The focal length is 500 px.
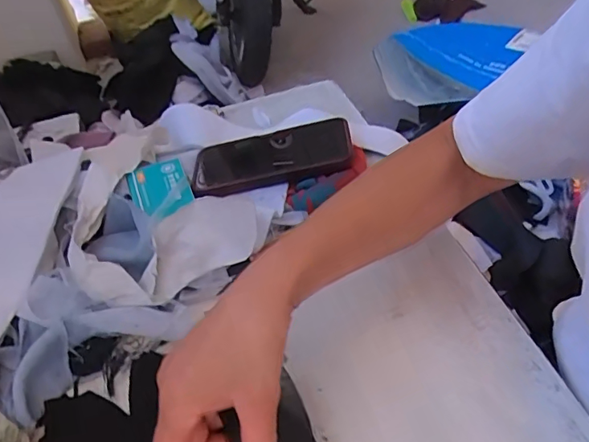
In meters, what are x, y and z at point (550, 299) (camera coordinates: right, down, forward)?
(0.433, 0.133, 0.845)

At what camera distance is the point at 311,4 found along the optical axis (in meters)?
1.77

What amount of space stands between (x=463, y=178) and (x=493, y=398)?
158 mm

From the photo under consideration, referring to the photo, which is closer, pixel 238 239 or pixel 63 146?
pixel 238 239

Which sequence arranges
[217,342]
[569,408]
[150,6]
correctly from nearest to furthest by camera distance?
[217,342]
[569,408]
[150,6]

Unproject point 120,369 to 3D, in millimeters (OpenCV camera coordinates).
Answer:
(-135, 115, 387)

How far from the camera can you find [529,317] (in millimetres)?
849

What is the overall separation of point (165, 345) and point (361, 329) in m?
0.16

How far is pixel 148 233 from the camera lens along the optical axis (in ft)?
1.37

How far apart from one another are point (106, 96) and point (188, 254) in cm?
114.3

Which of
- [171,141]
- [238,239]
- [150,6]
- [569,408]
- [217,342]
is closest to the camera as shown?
[217,342]

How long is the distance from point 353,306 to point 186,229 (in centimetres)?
15.4

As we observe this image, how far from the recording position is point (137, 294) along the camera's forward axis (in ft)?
1.35

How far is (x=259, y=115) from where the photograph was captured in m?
0.64

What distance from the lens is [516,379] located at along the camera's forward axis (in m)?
0.35

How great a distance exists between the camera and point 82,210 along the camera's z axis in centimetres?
43.9

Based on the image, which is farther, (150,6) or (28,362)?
(150,6)

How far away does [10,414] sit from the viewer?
0.35 meters

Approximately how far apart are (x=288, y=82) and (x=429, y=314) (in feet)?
4.61

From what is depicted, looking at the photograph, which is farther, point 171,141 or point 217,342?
point 171,141

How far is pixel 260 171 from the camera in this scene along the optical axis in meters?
0.49

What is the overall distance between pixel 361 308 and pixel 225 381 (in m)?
0.16

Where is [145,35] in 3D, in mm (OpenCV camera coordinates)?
(-406, -505, 1354)
